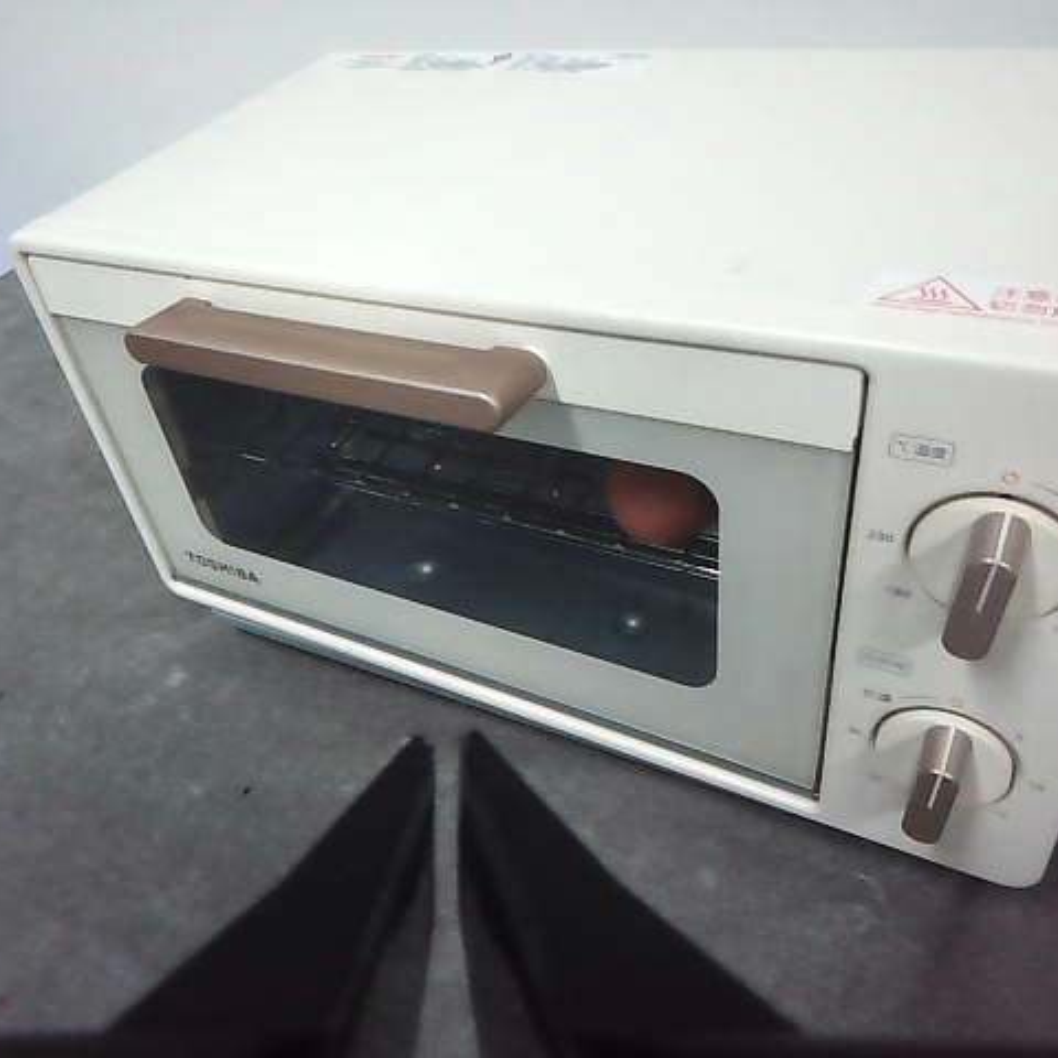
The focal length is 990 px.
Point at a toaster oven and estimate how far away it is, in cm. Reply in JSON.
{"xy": [600, 265], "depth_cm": 26.6}
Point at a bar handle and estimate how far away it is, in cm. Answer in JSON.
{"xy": [338, 364], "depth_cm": 27.2}
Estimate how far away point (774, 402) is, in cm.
23.8
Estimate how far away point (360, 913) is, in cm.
8.0
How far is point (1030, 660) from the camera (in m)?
0.246
